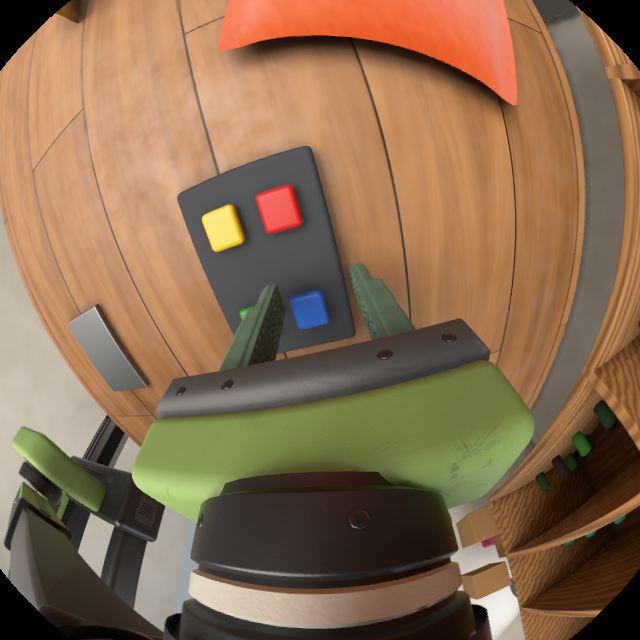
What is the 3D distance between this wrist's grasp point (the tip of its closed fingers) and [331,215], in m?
0.066

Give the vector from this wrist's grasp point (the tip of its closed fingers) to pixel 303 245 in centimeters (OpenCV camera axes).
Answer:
(-1.1, -3.6, 0.7)

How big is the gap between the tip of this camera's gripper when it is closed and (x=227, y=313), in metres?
0.094

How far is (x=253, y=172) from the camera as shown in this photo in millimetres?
159

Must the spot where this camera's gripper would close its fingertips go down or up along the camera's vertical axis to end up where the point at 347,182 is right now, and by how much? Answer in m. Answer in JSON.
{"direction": "up", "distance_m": 0.089}

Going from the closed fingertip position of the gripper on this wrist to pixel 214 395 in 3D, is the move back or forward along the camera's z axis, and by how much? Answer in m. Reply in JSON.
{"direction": "back", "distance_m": 0.114}

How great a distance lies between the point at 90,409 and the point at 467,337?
2.583 m

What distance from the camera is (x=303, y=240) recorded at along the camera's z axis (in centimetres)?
18.9

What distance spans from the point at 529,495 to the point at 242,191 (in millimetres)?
1600

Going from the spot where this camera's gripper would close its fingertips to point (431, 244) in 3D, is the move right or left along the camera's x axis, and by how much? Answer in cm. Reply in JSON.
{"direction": "right", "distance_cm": 10.7}

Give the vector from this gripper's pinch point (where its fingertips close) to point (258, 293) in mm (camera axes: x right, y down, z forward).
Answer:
(-52, 0, 27)

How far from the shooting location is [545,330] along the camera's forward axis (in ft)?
0.861

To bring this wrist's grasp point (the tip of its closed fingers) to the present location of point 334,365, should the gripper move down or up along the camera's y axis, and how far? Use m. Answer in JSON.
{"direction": "down", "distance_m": 0.037}

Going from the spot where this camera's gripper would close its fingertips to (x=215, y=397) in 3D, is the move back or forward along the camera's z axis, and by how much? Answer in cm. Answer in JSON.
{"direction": "back", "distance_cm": 11.5}

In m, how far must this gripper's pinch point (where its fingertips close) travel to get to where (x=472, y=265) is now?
0.167

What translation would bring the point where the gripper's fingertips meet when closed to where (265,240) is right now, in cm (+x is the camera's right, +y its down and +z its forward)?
(-4.1, -4.0, 0.3)

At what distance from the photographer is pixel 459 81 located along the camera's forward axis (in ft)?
0.391

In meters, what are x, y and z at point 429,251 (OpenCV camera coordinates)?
(0.103, -0.065, 0.209)

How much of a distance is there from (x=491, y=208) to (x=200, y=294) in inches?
12.05

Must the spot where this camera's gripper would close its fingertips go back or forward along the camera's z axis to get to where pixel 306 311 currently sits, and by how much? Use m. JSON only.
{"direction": "forward", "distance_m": 0.027}
